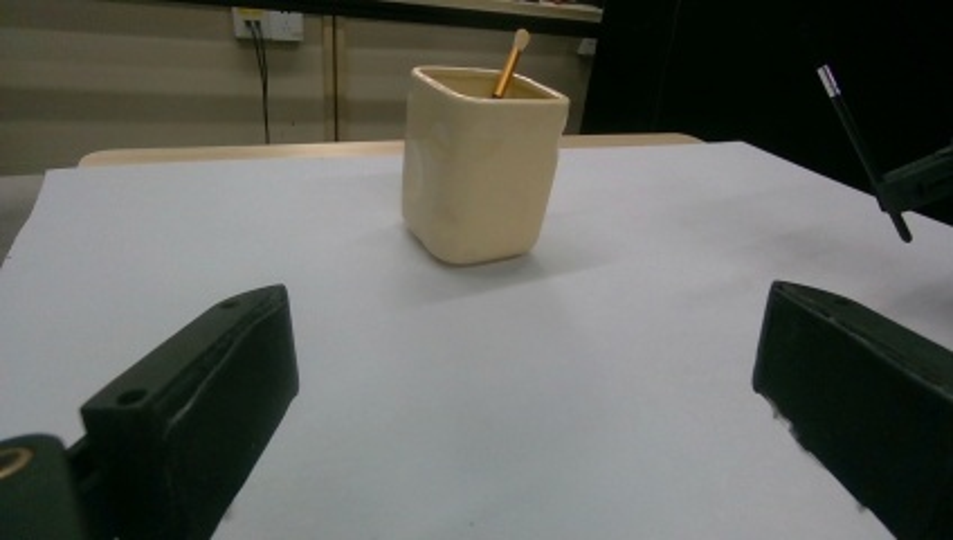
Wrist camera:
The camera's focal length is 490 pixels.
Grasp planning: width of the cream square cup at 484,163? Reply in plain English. Somewhere near 3.8 inches.
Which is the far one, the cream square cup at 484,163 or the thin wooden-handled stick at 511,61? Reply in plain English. The thin wooden-handled stick.
